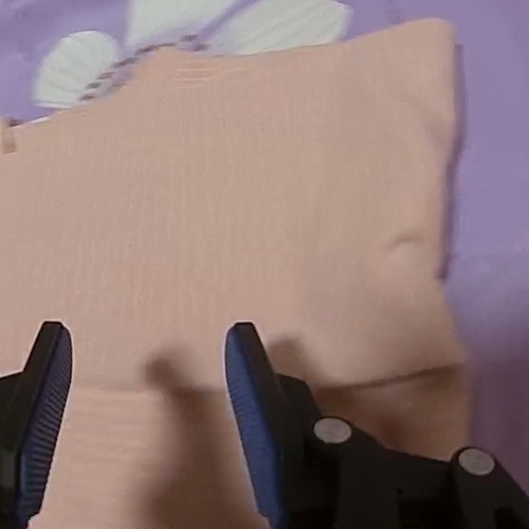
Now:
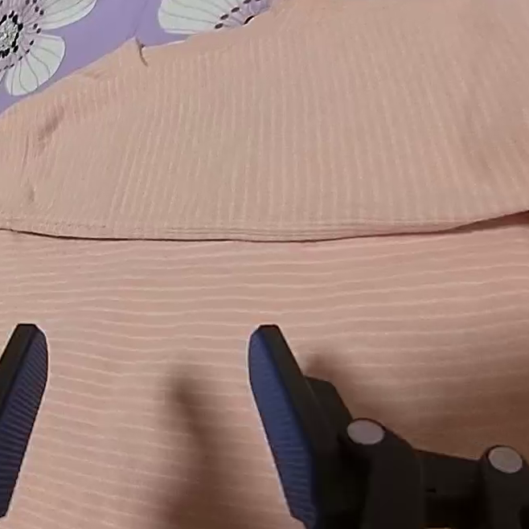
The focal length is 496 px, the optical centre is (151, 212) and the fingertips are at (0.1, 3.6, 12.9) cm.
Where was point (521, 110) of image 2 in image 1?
[376, 233]
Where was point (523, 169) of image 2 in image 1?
[370, 323]
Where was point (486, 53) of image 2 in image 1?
[349, 137]
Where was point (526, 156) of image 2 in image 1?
[374, 305]
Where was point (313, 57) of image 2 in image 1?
[164, 141]
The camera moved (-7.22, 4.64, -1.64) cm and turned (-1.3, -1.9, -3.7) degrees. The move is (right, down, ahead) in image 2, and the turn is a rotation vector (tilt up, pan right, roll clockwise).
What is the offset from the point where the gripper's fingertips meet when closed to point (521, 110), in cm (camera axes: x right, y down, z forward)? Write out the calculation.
Match in image 1: (376, 233)
Lens distortion: too large to triangulate
Depth by eye ≈ 14.8 cm
Right of the camera ≈ 14.2 cm
Down from the camera ≈ -3.9 cm
From the fingertips = (right, down, depth) − fingertips = (14.2, -3.9, 14.8) − (0.1, 3.6, 12.9) = (14.1, -7.5, 1.9) cm
Would closing now pinch that exact spot? no
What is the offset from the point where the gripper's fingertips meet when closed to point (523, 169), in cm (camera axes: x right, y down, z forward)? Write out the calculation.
Match in image 1: (370, 323)
Lens distortion: too large to triangulate
Depth by eye ≈ 14.2 cm
Right of the camera ≈ 13.6 cm
Down from the camera ≈ -1.6 cm
From the fingertips = (right, down, depth) − fingertips = (13.6, -1.6, 14.2) − (0.1, 3.6, 12.9) = (13.5, -5.2, 1.3) cm
Would closing now pinch that exact spot? no
